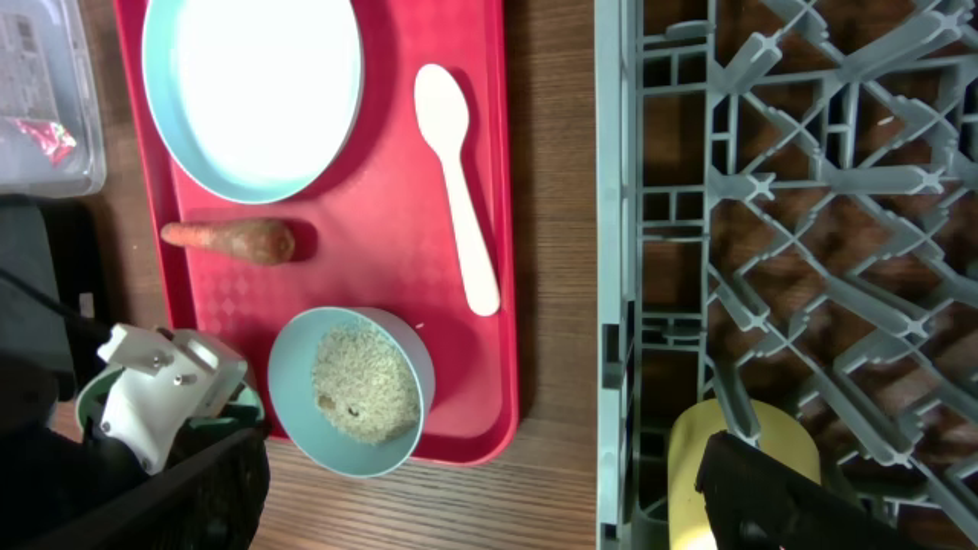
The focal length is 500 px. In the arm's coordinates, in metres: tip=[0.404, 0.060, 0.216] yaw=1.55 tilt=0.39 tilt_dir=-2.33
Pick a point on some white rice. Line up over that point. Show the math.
White rice: pixel (364, 384)
Where the gripper would land: (591, 271)
Error right in the picture ≈ -0.154 m
Error up in the picture ≈ -0.088 m
Picture right, in the arm's axes = (cos(yaw), sin(yaw)) = (cos(1.55), sin(1.55)) = (0.021, 1.000)
Picture up, in the arm's axes = (-sin(yaw), cos(yaw)) = (-1.000, 0.021)
Move = error right × picture right + error up × picture up = -0.154 × (0.021, 1.000) + (-0.088) × (-1.000, 0.021) = (0.085, -0.156) m
Goal = tip + move = (0.404, 0.060) + (0.085, -0.156) = (0.489, -0.096) m
Length of the move = √(0.085² + (-0.156)²) = 0.178 m
Lined up before moving (within 0.02 m)? 0.178 ≥ 0.02, so no
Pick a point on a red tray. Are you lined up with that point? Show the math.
Red tray: pixel (372, 222)
Where the gripper would land: (591, 271)
Error right in the picture ≈ -0.152 m
Error up in the picture ≈ 0.027 m
Picture right, in the arm's axes = (cos(yaw), sin(yaw)) = (cos(1.55), sin(1.55)) = (0.021, 1.000)
Picture up, in the arm's axes = (-sin(yaw), cos(yaw)) = (-1.000, 0.021)
Move = error right × picture right + error up × picture up = -0.152 × (0.021, 1.000) + 0.027 × (-1.000, 0.021) = (-0.030, -0.151) m
Goal = tip + move = (0.404, 0.060) + (-0.030, -0.151) = (0.374, -0.091) m
Length of the move = √((-0.030)² + (-0.151)²) = 0.154 m
Lined up (within 0.02 m)? 0.154 ≥ 0.02, so no
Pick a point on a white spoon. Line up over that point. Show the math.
White spoon: pixel (439, 106)
Where the gripper would land: (591, 271)
Error right in the picture ≈ -0.095 m
Error up in the picture ≈ 0.100 m
Picture right, in the arm's axes = (cos(yaw), sin(yaw)) = (cos(1.55), sin(1.55)) = (0.021, 1.000)
Picture up, in the arm's axes = (-sin(yaw), cos(yaw)) = (-1.000, 0.021)
Move = error right × picture right + error up × picture up = -0.095 × (0.021, 1.000) + 0.100 × (-1.000, 0.021) = (-0.102, -0.093) m
Goal = tip + move = (0.404, 0.060) + (-0.102, -0.093) = (0.302, -0.033) m
Length of the move = √((-0.102)² + (-0.093)²) = 0.138 m
Lined up before moving (within 0.02 m)? 0.138 ≥ 0.02, so no
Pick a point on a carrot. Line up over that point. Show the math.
Carrot: pixel (255, 239)
Where the gripper would land: (591, 271)
Error right in the picture ≈ -0.227 m
Error up in the picture ≈ 0.014 m
Picture right, in the arm's axes = (cos(yaw), sin(yaw)) = (cos(1.55), sin(1.55)) = (0.021, 1.000)
Picture up, in the arm's axes = (-sin(yaw), cos(yaw)) = (-1.000, 0.021)
Move = error right × picture right + error up × picture up = -0.227 × (0.021, 1.000) + 0.014 × (-1.000, 0.021) = (-0.019, -0.227) m
Goal = tip + move = (0.404, 0.060) + (-0.019, -0.227) = (0.385, -0.167) m
Length of the move = √((-0.019)² + (-0.227)²) = 0.228 m
Lined up before moving (within 0.02 m)? 0.228 ≥ 0.02, so no
